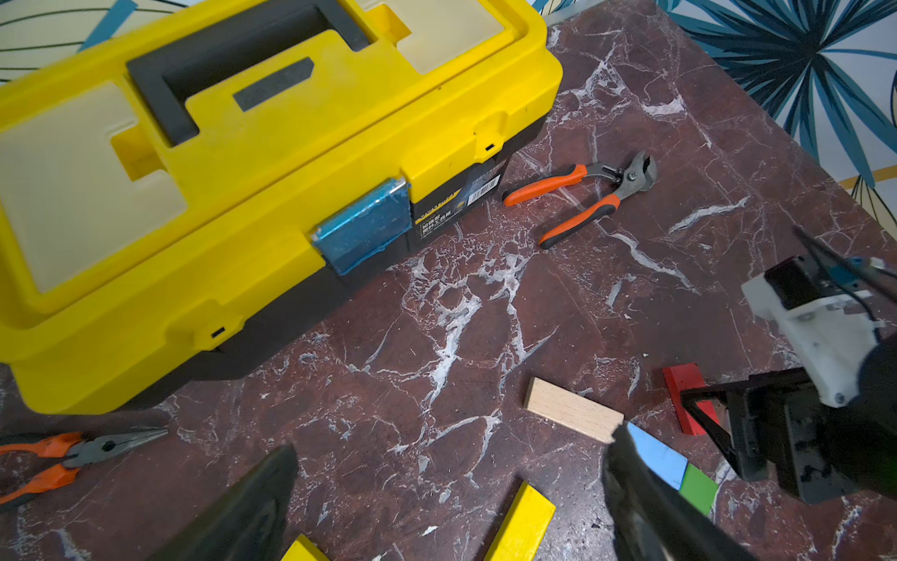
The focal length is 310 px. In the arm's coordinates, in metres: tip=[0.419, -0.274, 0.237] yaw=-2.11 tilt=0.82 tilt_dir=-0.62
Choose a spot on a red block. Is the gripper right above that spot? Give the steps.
Red block: pixel (683, 377)
Going straight down, the gripper lands at: (428, 418)
Offset right in the image ≈ 0.253 m
Offset up in the image ≈ 0.035 m
Image right, in the arm's axes = (cos(yaw), sin(yaw)) = (cos(-2.11), sin(-2.11)) = (-0.513, -0.858)
Image up, in the arm's axes = (-sin(yaw), cos(yaw)) = (0.858, -0.513)
Move = offset right × image right + offset up × image up = 0.253 × (-0.513, -0.858) + 0.035 × (0.858, -0.513) = (-0.100, -0.235) m
New position = tip + move = (0.419, -0.274) + (-0.100, -0.235) = (0.319, -0.509) m
Length of the move = √((-0.100)² + (-0.235)²) = 0.255 m
Lined up (within 0.02 m)? 0.255 ≥ 0.02, so no
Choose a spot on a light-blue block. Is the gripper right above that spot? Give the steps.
Light-blue block: pixel (661, 458)
Going straight down, the gripper lands at: (428, 418)
Offset right in the image ≈ 0.215 m
Offset up in the image ≈ -0.034 m
Image right, in the arm's axes = (cos(yaw), sin(yaw)) = (cos(-2.11), sin(-2.11)) = (-0.513, -0.858)
Image up, in the arm's axes = (-sin(yaw), cos(yaw)) = (0.858, -0.513)
Move = offset right × image right + offset up × image up = 0.215 × (-0.513, -0.858) + (-0.034) × (0.858, -0.513) = (-0.139, -0.167) m
New position = tip + move = (0.419, -0.274) + (-0.139, -0.167) = (0.280, -0.441) m
Length of the move = √((-0.139)² + (-0.167)²) = 0.217 m
Lined up (within 0.02 m)? 0.217 ≥ 0.02, so no
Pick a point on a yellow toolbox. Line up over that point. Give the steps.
Yellow toolbox: pixel (253, 148)
Going straight down, the gripper lands at: (428, 418)
Offset right in the image ≈ -0.100 m
Offset up in the image ≈ 0.134 m
Image right, in the arm's axes = (cos(yaw), sin(yaw)) = (cos(-2.11), sin(-2.11)) = (-0.513, -0.858)
Image up, in the arm's axes = (-sin(yaw), cos(yaw)) = (0.858, -0.513)
Move = offset right × image right + offset up × image up = -0.100 × (-0.513, -0.858) + 0.134 × (0.858, -0.513) = (0.166, 0.017) m
New position = tip + move = (0.419, -0.274) + (0.166, 0.017) = (0.585, -0.257) m
Length of the move = √(0.166² + 0.017²) = 0.167 m
Already lined up (within 0.02 m)? 0.167 ≥ 0.02, so no
